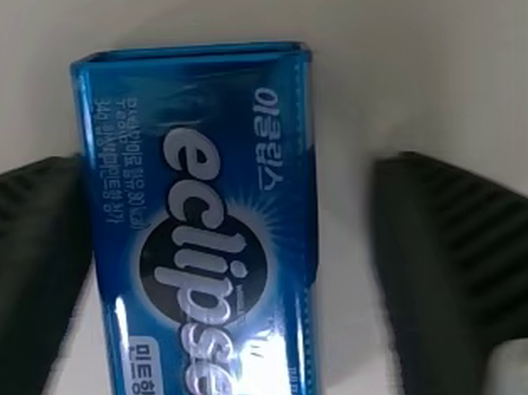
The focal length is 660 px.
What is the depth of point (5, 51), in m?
0.116
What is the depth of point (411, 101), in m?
0.119
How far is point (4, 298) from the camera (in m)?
0.079
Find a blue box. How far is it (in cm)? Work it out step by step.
Position in the image: (197, 133)
Edges: (95, 269), (317, 256)
Span in the image = sqrt((317 - 95)^2 + (269 - 256)^2) = 222 px
Physical span: about 3.7 cm
Distance from the camera = focal length * physical span / span in the image = 660 * 3.7 / 222 = 11.0 cm
